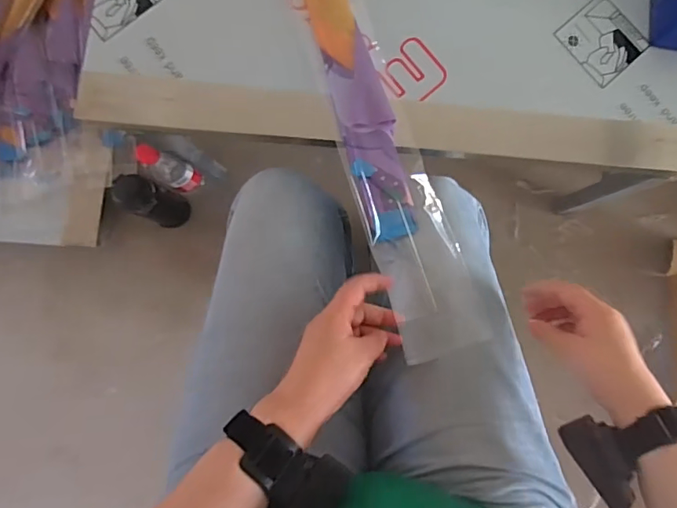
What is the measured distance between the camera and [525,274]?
98.1cm

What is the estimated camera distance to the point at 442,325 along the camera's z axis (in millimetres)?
480

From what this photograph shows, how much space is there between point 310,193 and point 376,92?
0.133 metres

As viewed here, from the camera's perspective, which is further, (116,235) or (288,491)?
(116,235)

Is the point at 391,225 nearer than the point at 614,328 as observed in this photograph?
No

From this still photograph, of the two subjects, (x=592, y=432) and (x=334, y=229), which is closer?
(x=592, y=432)

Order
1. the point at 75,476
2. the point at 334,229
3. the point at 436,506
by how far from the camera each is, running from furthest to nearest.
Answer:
the point at 75,476
the point at 334,229
the point at 436,506

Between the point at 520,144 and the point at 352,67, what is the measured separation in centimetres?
22.9

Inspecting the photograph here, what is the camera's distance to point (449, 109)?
1.827ft

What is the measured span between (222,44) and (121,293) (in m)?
0.617

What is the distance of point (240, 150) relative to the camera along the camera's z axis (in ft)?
3.315

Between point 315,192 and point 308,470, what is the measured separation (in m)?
0.279

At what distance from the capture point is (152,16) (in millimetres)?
598

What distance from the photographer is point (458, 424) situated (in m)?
0.456

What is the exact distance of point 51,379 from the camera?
3.288ft

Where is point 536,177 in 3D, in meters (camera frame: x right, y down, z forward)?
(0.400, -0.156, 0.966)

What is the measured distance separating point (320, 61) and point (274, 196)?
6.47 inches

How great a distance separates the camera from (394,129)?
0.534 meters

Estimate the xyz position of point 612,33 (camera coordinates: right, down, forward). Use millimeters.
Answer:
(339, -273, 566)

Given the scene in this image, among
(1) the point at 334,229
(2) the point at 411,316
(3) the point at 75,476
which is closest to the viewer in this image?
(2) the point at 411,316

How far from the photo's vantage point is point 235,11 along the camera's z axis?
0.593m

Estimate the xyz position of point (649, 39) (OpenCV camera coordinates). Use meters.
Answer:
(0.381, -0.261, 0.554)

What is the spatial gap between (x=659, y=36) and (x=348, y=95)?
0.380 meters
